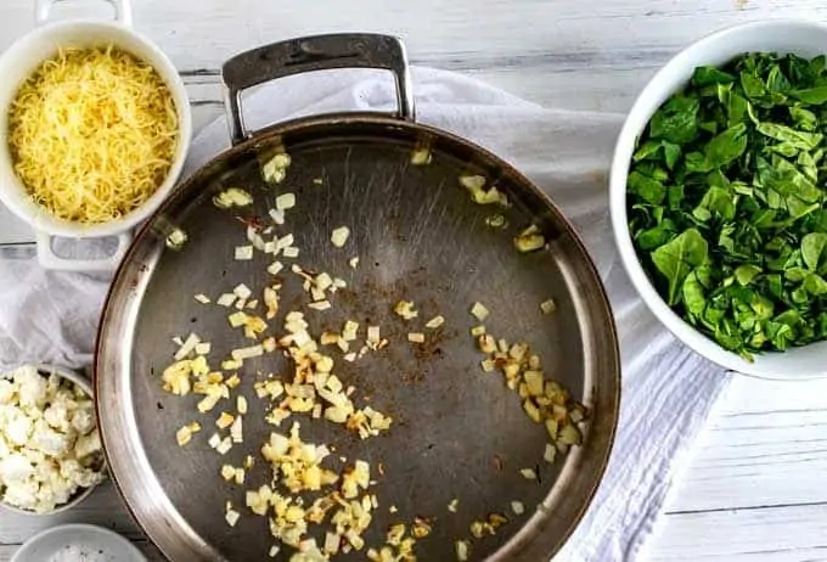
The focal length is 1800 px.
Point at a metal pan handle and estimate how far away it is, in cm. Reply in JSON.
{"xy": [311, 62], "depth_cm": 99.8}
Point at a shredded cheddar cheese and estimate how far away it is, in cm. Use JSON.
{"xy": [93, 134], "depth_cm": 104.1}
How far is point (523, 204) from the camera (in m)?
1.066
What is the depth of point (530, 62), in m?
1.108
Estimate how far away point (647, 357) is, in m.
1.080
